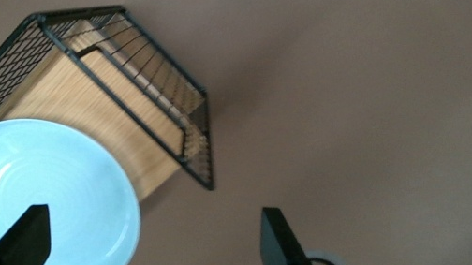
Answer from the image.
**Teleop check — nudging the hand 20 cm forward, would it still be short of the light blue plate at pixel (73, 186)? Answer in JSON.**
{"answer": false}

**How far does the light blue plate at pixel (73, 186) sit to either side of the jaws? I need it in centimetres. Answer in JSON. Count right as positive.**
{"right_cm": -8.5}

